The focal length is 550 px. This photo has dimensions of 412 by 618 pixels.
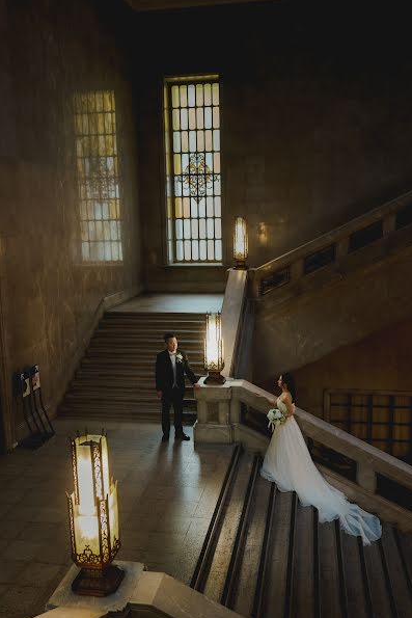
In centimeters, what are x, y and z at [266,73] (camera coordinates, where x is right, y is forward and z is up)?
(168, 1538, 658)

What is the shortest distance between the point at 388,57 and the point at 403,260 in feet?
20.8

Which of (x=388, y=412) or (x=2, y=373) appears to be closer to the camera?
(x=2, y=373)

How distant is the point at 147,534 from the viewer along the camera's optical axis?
6416 mm

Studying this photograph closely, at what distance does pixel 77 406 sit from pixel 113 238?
4970 millimetres

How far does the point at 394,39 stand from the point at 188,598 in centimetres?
1466

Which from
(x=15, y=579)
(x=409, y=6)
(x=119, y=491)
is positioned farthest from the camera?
(x=409, y=6)

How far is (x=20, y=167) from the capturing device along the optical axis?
9373mm

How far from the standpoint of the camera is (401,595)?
258 inches

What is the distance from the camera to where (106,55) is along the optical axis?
541 inches

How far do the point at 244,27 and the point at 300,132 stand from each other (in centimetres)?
330

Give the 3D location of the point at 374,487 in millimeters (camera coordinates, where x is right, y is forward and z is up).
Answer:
(2492, 8151, -2646)

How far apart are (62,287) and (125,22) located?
841 centimetres

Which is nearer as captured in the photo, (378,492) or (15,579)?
(15,579)

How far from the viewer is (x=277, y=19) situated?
15.1 metres

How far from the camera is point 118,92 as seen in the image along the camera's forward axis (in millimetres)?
14648

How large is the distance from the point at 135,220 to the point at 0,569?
11.6 meters

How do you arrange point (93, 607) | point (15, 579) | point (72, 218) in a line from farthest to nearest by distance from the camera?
point (72, 218) → point (15, 579) → point (93, 607)

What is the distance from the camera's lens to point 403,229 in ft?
38.9

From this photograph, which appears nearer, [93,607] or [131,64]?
[93,607]

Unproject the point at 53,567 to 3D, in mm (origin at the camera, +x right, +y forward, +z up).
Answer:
(-1606, 5792, -2720)

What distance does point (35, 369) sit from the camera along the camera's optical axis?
967 cm

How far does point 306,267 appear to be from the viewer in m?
14.5
